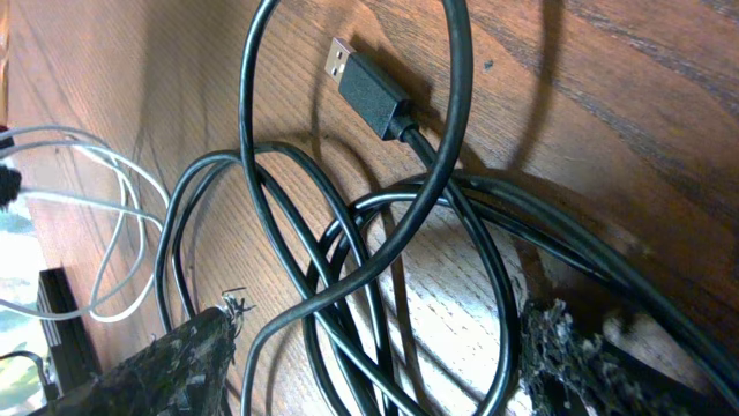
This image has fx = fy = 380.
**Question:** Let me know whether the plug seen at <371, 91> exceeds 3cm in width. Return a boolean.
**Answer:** False

